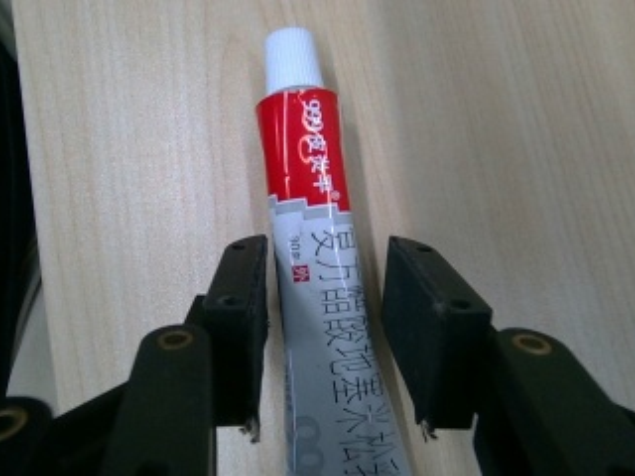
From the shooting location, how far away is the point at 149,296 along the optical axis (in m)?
0.118

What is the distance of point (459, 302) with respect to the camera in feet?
0.231

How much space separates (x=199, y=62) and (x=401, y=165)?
0.219 feet

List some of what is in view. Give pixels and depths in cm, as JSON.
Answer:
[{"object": "tube", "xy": [306, 169], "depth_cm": 10.1}]

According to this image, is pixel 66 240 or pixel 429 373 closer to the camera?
pixel 429 373

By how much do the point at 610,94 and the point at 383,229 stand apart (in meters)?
0.070

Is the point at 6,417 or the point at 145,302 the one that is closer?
the point at 6,417

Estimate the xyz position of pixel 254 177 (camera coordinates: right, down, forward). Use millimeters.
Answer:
(-18, -17, 121)

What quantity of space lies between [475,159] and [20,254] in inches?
7.60

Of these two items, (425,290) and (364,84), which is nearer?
(425,290)

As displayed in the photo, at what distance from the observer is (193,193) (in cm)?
12.1

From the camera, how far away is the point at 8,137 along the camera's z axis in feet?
0.620

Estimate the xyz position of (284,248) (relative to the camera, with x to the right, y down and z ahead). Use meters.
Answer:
(-0.008, 0.003, 0.101)

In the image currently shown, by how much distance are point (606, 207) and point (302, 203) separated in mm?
79

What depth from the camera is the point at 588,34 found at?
0.401 feet

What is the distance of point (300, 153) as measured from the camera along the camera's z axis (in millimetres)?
101

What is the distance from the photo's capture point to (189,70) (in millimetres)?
125

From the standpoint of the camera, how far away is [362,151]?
4.75 inches
